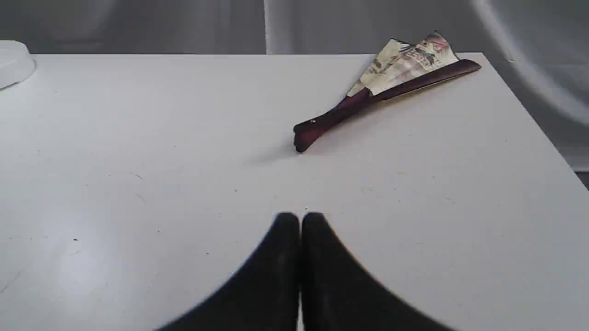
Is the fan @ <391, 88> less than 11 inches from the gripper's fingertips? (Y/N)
N
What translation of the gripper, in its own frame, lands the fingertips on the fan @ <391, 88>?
4.8 inches right, 1.8 inches down and 16.7 inches forward
